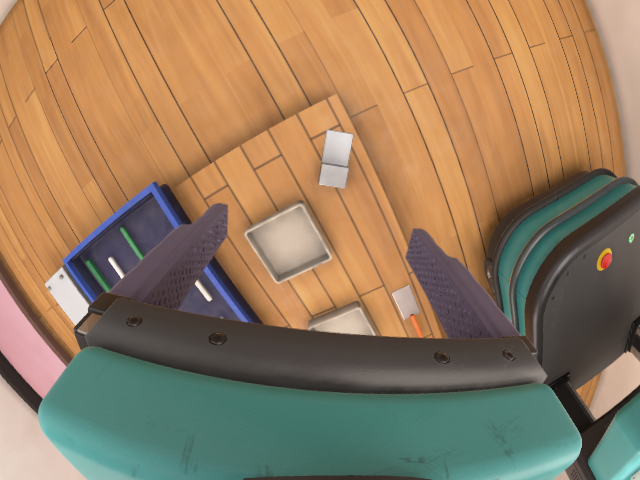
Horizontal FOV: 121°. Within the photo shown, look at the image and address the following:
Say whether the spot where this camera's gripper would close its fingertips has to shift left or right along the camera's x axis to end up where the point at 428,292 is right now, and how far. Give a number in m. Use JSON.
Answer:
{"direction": "right", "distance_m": 0.063}

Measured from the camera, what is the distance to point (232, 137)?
0.581m

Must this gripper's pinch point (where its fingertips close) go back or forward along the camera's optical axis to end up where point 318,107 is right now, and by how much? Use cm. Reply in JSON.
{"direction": "forward", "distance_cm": 29.8}

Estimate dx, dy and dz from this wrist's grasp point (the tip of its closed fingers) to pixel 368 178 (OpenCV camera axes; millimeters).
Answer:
(92, -110, 351)

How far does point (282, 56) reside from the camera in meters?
0.518

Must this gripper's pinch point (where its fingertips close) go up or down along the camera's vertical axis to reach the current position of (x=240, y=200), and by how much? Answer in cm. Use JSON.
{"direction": "up", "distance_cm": 7.1}

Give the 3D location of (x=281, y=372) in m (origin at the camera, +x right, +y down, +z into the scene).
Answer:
(-0.009, 0.030, 0.063)

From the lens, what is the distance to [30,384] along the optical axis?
985 millimetres

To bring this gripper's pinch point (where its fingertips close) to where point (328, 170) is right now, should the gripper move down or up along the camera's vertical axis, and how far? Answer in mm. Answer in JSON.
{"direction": "up", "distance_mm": 117}

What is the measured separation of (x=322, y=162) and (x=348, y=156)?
0.166 feet

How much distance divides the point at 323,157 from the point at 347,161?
0.147 feet

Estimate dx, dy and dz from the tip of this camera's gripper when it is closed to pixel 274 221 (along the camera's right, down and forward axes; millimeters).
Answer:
(-89, -30, 379)

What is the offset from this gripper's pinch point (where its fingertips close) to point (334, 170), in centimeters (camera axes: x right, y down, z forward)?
(2.6, -11.7, 31.9)

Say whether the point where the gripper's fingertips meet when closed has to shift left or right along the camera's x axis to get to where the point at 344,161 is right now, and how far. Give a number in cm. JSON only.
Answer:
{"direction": "right", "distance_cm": 4.5}

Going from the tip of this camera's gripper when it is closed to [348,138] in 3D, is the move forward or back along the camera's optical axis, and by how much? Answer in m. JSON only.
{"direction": "forward", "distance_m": 0.318}

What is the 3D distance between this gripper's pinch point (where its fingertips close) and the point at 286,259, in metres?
0.420

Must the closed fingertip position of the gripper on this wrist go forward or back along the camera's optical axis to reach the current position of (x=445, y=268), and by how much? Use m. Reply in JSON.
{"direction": "back", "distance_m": 0.057}

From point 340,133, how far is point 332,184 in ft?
0.310

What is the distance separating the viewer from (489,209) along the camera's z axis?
647 millimetres

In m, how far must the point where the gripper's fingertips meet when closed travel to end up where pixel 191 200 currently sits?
0.452
